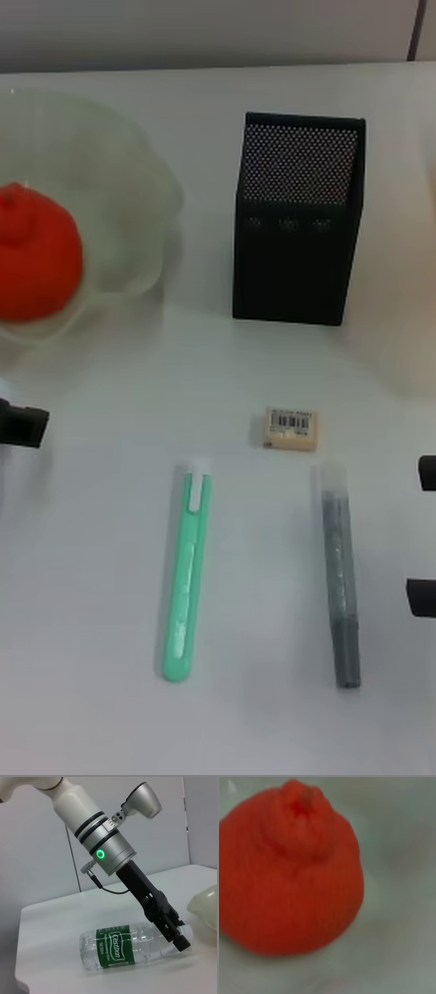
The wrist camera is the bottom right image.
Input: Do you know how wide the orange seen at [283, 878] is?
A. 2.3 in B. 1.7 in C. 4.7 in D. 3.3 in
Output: D
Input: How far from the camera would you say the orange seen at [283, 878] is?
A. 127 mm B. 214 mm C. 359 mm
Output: B
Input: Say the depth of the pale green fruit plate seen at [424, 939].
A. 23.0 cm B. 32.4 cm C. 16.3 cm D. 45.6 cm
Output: A
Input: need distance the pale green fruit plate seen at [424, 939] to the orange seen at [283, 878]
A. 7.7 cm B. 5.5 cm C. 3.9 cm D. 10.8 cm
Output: A
